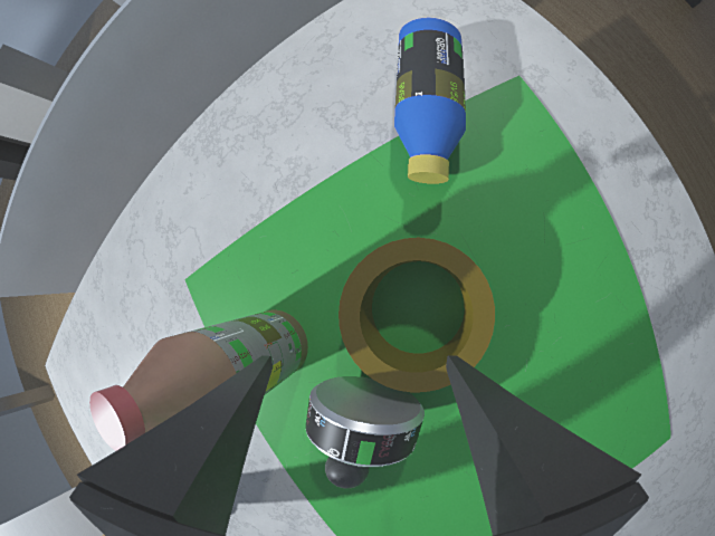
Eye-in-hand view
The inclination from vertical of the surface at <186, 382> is 27°.
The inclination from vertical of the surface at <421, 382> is 90°.
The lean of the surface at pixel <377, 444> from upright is 68°.
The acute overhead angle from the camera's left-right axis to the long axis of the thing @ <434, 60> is 85°.
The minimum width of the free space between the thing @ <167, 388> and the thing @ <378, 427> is 24 mm.
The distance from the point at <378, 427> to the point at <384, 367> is 43 mm.
